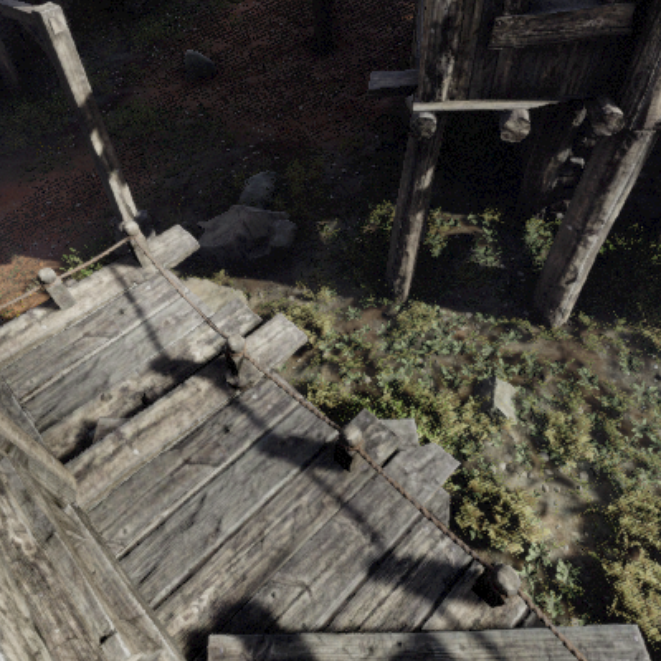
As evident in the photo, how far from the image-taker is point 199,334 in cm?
646

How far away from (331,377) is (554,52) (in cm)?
514

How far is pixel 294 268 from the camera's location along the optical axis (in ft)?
31.1

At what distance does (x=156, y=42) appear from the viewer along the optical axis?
1564 centimetres

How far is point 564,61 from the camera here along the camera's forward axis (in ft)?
18.9

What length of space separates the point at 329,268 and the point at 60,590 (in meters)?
7.50

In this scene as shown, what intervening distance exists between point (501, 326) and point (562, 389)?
4.08 feet

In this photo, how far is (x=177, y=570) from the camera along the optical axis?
4.84m

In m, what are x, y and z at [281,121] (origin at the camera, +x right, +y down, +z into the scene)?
(-1.23, -5.20, 12.45)

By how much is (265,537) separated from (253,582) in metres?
0.36

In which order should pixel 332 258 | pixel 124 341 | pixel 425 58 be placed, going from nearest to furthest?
1. pixel 425 58
2. pixel 124 341
3. pixel 332 258

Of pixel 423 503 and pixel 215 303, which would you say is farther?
pixel 215 303

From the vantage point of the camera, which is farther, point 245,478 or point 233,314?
point 233,314

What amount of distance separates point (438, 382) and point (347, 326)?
1651 millimetres

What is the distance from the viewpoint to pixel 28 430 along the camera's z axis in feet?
18.0

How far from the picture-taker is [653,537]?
22.1 feet

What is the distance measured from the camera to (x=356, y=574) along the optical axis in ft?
16.1

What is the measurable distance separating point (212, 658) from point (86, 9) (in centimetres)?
2088

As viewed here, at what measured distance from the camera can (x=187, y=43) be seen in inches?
606

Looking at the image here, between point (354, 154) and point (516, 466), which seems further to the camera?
point (354, 154)

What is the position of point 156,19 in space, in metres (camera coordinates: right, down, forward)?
(-6.02, -10.73, 16.41)

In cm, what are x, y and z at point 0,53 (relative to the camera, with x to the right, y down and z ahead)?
(-932, -778, 1315)

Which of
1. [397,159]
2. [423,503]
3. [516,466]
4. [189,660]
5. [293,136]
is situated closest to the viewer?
[189,660]
